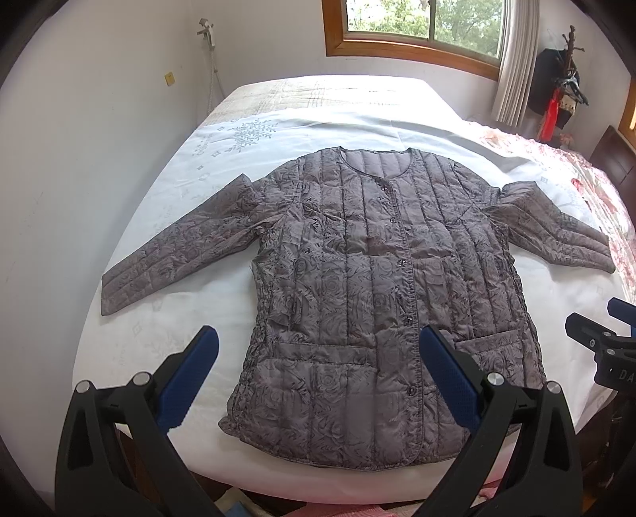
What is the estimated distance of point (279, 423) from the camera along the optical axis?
233mm

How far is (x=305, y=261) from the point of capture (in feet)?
1.152

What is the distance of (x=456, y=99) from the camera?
140.3 cm

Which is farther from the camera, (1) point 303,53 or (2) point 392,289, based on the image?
(1) point 303,53

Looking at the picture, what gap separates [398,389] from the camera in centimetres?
24.5

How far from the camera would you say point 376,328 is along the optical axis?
0.950 ft

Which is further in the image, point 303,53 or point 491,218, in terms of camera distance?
point 303,53

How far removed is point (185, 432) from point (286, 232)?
0.346 metres

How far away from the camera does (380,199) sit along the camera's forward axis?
0.415 metres

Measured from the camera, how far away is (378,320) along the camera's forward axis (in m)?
0.294

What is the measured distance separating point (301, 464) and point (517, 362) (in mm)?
311

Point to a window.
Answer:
(421,24)

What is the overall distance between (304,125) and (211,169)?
11.12 inches

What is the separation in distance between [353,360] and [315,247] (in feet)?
0.561

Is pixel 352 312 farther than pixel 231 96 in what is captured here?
No

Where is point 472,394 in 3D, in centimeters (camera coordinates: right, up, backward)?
(5.1, -4.3, -6.0)

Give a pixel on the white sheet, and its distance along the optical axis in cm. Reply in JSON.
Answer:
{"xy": [167, 341], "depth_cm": 32.3}

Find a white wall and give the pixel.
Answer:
(80, 158)

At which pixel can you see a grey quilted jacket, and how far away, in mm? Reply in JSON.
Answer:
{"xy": [373, 294], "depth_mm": 313}

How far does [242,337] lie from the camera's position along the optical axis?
317 mm

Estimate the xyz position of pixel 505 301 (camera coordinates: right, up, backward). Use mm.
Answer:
(280, -57, -282)
